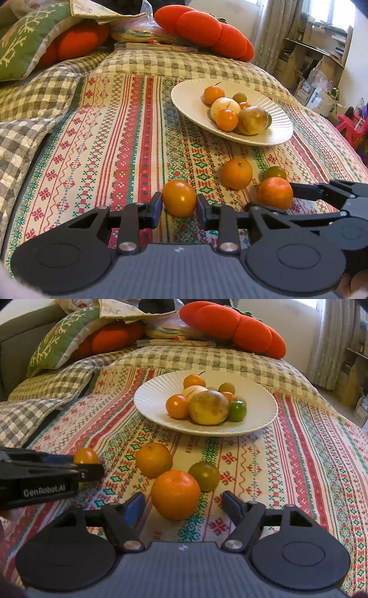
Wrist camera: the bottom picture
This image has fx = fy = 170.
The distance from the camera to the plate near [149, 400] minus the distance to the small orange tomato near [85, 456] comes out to 8.0 cm.
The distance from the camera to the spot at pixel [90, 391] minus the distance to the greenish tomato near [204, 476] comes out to 20.7 cm.
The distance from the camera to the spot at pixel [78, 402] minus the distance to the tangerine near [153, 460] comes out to 15.3 cm.
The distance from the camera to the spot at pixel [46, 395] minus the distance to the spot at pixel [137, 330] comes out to -17.0 cm.
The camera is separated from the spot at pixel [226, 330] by 35.5 cm.
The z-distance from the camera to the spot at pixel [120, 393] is 34.5 cm.
